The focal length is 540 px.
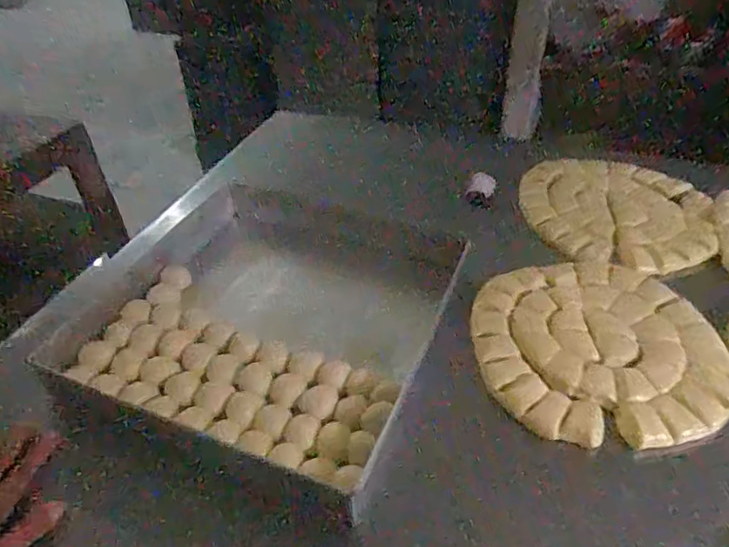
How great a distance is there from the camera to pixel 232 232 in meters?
0.874

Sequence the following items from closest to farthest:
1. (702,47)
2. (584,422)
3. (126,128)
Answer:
(584,422), (126,128), (702,47)

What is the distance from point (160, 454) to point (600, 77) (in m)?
0.835

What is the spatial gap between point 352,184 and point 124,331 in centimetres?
40.1

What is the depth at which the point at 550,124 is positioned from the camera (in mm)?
943

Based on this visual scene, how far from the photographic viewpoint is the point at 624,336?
0.680 meters

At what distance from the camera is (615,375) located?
0.640 meters

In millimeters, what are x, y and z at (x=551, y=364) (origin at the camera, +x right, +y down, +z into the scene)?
(225, 109, 653)

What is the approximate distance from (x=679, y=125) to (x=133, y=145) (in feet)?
2.856

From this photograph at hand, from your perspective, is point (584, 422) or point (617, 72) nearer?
point (584, 422)

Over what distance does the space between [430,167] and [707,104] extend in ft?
1.522

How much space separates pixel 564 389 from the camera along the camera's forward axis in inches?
24.83

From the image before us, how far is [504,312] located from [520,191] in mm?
323

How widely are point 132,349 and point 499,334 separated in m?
0.468

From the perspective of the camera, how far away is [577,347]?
26.35 inches

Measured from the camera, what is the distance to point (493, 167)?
37.02 inches

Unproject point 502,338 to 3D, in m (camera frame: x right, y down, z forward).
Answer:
(0.173, 0.081, 0.682)

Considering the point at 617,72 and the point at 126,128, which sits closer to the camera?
the point at 126,128

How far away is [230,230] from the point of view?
0.871m

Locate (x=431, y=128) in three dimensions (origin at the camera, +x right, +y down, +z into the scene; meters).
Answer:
(0.102, -0.221, 0.829)

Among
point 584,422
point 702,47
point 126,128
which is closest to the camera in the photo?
point 584,422

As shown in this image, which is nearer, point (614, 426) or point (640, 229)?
point (614, 426)

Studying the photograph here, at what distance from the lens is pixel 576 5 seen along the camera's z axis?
76.1 centimetres
